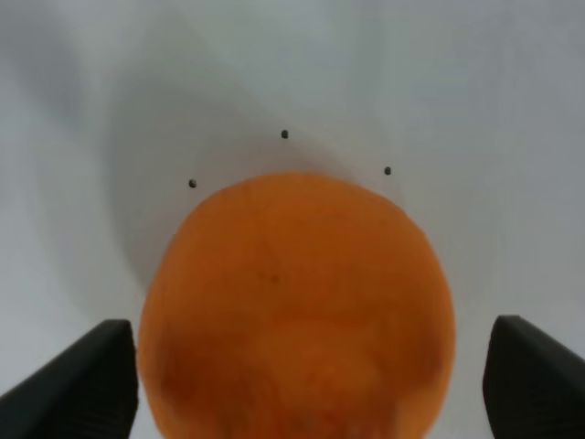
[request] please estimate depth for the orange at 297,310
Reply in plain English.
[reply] About 0.115 m.
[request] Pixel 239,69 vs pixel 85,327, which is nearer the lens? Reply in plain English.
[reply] Pretty sure it's pixel 239,69.
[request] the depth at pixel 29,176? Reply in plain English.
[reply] Close to 0.173 m.
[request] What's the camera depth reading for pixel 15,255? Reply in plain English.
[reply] I'd estimate 0.181 m.
